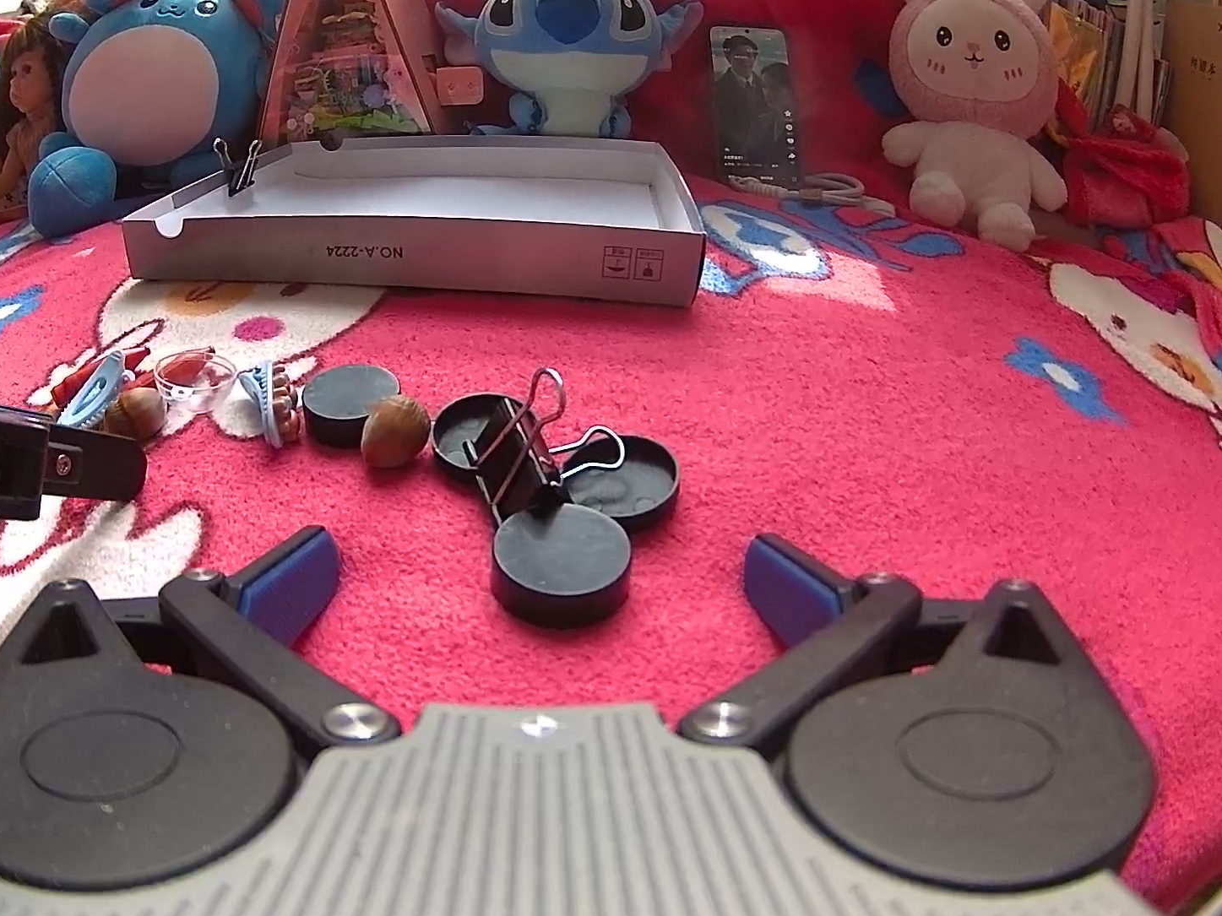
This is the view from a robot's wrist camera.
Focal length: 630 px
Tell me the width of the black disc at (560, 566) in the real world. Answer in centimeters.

I'd say 3.0 centimeters.

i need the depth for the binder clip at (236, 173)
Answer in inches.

15.0 inches.

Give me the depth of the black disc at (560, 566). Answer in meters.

Somewhere near 0.137 meters.

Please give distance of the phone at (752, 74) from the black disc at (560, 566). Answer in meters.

I'd say 0.509 meters.

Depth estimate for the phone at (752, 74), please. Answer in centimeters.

Estimated at 48.9 centimeters.

